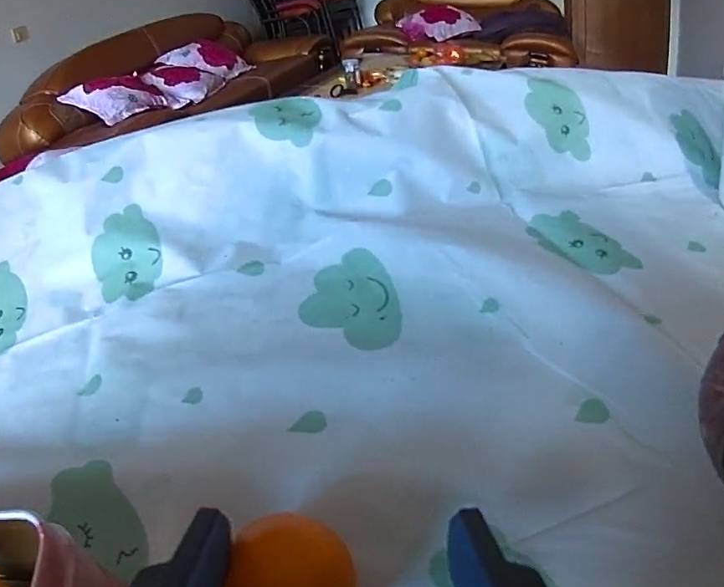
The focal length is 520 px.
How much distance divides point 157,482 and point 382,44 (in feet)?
11.26

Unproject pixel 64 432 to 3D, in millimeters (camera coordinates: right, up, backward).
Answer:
(-124, -53, -182)

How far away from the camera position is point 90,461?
0.546ft

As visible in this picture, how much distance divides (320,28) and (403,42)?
2.877ft

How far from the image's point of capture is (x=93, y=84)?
6.918 ft

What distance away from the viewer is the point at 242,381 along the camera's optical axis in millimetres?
194

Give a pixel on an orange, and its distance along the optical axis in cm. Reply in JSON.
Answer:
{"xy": [288, 582], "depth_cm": 9.8}

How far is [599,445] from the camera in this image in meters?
0.15

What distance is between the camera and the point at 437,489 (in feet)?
0.48

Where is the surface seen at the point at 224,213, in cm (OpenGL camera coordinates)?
(-7.7, 4.7, -28.2)

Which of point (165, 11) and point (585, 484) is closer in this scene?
point (585, 484)

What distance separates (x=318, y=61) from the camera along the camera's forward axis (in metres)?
3.15

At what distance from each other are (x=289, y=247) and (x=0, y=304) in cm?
18.1

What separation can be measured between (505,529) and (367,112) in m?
0.24

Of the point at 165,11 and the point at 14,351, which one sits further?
the point at 165,11

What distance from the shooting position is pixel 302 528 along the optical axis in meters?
0.11

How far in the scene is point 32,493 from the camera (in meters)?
0.15

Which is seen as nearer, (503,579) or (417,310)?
(503,579)

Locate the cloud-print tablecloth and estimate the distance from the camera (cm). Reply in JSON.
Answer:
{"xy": [354, 364], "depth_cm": 19.6}
